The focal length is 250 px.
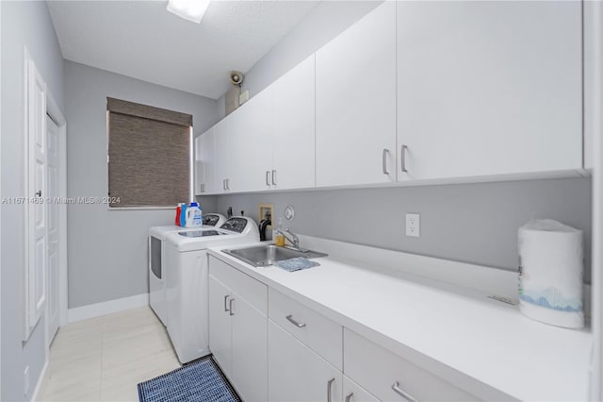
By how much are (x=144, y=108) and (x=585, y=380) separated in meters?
3.68

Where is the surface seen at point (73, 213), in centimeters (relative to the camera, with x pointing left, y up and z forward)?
(233, -13, 257)

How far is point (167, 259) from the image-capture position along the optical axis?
7.16 ft

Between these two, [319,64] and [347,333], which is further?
[319,64]

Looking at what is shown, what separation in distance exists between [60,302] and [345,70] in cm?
326

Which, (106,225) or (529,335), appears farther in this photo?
(106,225)

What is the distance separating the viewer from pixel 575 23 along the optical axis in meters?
0.64

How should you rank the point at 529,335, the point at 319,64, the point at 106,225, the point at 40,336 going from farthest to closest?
the point at 106,225 > the point at 40,336 > the point at 319,64 > the point at 529,335

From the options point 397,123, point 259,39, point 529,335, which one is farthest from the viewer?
point 259,39

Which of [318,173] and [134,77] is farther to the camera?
[134,77]

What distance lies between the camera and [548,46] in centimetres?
68

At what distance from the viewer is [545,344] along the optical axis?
0.67 m

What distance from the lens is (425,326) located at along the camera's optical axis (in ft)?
2.51

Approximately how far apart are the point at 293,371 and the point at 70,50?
3284 mm

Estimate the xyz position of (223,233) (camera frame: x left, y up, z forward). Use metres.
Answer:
(0.72, -0.30, 2.35)

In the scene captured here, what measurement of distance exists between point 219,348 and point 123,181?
2184 millimetres

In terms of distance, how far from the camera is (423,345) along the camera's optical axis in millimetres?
659

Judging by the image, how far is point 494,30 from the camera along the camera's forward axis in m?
0.78

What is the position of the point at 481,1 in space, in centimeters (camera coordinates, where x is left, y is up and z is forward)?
(-57, 63, 80)

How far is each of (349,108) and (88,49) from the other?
2671 mm

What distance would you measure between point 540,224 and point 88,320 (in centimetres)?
365

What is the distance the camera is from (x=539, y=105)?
2.29 ft

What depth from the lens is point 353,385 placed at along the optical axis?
0.81 m
